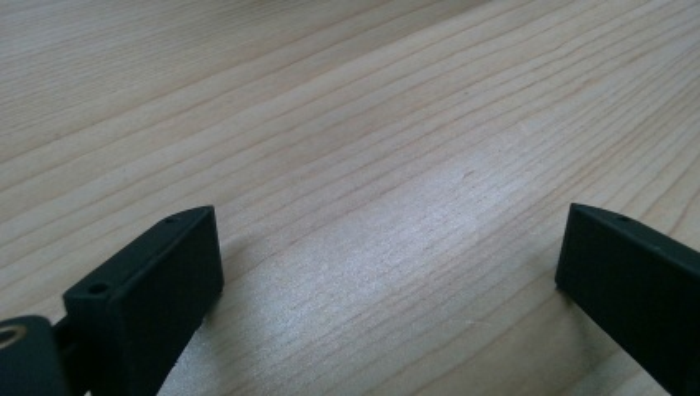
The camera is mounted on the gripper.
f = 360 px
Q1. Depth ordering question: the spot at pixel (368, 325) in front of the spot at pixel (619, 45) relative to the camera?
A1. yes

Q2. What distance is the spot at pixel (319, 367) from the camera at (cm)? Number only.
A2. 8.4

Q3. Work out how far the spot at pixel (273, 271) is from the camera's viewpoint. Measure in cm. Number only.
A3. 9.5

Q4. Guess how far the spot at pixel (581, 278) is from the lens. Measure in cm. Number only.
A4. 7.7

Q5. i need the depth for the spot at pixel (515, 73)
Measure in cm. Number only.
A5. 12.7

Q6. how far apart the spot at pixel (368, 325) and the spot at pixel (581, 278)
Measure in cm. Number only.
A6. 4.9

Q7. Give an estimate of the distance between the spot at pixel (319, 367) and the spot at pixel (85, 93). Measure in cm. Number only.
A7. 12.1

